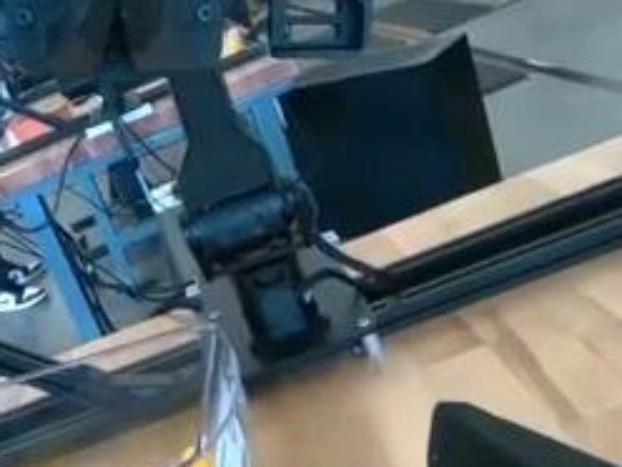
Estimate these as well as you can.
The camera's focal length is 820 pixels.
Need to know the nearer one: point (x=392, y=254) or point (x=304, y=357). Reply in plain English.
Out of point (x=392, y=254) and point (x=304, y=357), closest to the camera is point (x=304, y=357).

Could you tell me how far apart point (x=527, y=48) and point (x=209, y=212) really are? Reply in plain English.
The distance from point (x=527, y=48) to point (x=209, y=212) is 410.6 centimetres.

How much more distant than point (x=151, y=402) is point (x=568, y=149)? Reply in plain English.
Along the viewing axis, point (x=568, y=149) lies beyond point (x=151, y=402) by 248.1 centimetres.

Checking: how far is point (x=257, y=192) from my camera right now? Reply in plain English.
The distance from the camera to point (x=257, y=192) is 59.0 centimetres.

